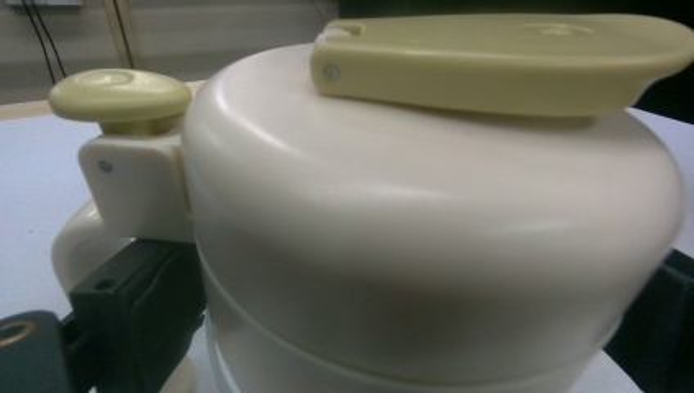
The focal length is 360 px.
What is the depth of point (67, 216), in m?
0.20
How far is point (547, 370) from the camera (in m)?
0.05
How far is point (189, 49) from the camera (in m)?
1.32
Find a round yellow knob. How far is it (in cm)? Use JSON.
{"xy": [120, 92], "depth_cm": 5.4}
